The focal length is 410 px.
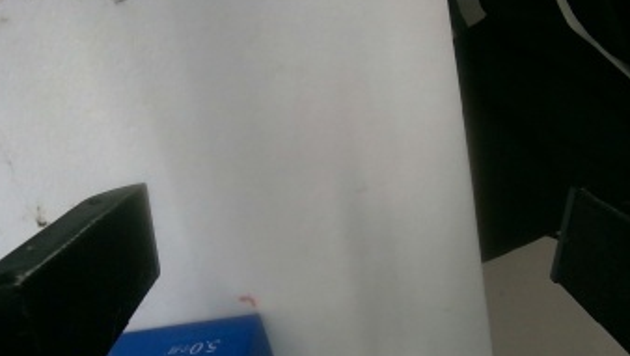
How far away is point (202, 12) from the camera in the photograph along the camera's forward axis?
211 mm

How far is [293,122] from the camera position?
0.225 meters

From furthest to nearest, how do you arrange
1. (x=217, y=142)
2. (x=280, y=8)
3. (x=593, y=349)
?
(x=593, y=349) > (x=217, y=142) > (x=280, y=8)

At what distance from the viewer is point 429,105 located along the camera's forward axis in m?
0.220

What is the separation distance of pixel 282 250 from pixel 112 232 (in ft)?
0.583

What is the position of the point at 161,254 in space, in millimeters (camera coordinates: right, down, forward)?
(-96, 48, 252)

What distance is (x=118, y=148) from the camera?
0.767 ft

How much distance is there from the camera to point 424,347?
0.865 ft

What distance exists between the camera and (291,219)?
0.793 ft

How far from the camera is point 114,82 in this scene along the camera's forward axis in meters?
0.223

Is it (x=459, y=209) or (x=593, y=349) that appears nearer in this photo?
(x=459, y=209)

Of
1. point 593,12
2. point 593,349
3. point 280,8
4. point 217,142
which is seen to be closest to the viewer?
point 280,8

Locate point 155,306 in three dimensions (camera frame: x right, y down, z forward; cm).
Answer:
(-10.5, 8.5, 26.3)

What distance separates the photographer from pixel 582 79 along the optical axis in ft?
0.991

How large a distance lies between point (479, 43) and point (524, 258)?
0.791 metres

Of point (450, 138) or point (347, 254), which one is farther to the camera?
point (347, 254)

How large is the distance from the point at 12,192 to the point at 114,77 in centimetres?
10.1

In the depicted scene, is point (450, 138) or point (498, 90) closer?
point (450, 138)

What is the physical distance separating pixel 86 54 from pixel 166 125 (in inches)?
2.20

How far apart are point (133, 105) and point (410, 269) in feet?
0.620

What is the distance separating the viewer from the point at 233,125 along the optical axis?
0.746 feet

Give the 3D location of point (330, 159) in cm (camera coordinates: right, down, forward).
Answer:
(0.9, -1.0, 23.0)

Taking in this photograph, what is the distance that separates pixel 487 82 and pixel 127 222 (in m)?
0.319
